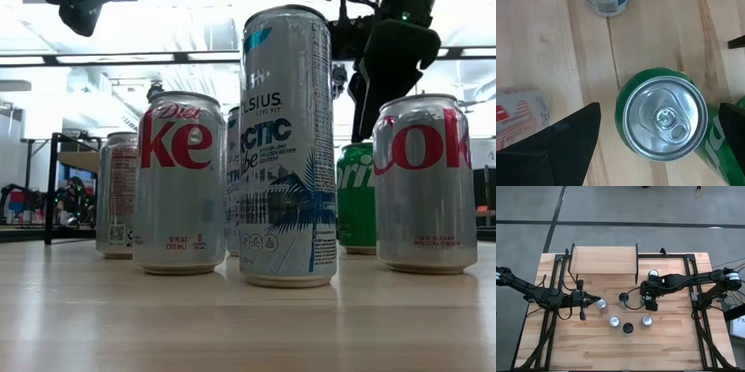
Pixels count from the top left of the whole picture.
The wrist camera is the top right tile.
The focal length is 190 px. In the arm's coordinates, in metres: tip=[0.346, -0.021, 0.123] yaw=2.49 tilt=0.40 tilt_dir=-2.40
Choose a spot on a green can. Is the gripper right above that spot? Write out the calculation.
Green can: pixel (660, 115)
Going straight down, the gripper lands at: (663, 110)
Error right in the image ~ -0.001 m
Error up in the image ~ -0.003 m
Image right, in the arm's axes = (cos(yaw), sin(yaw)) = (cos(2.49), sin(2.49)) = (-0.795, 0.606)
Image up, in the arm's axes = (-sin(yaw), cos(yaw)) = (-0.606, -0.795)
Move = error right * image right + error up * image up = -0.001 * (-0.795, 0.606) + (-0.003) * (-0.606, -0.795) = (0.003, 0.002) m
New position = tip + move = (0.346, -0.021) + (0.003, 0.002) = (0.349, -0.019) m
Length of the move = sqrt(0.003**2 + 0.002**2) = 0.004 m
Lined up (within 0.02 m)? 0.004 < 0.02, so yes
